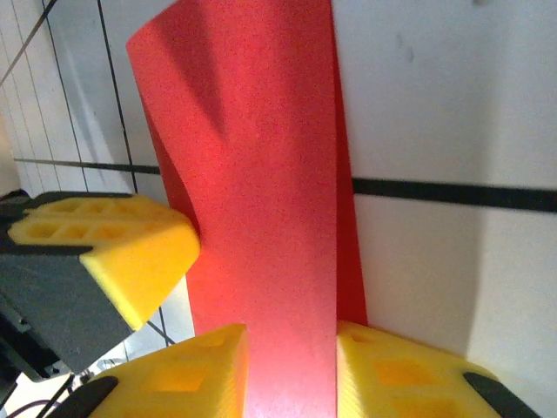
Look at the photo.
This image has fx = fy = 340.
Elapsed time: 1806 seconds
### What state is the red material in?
It appears to be folded over itself.

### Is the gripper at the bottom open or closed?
Partly open

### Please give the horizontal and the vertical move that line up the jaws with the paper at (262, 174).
0.7 cm to the left; 3.8 cm up

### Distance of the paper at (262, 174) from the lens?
10.0 cm

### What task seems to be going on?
Folding a red sheet

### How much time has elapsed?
1806 seconds have elapsed.

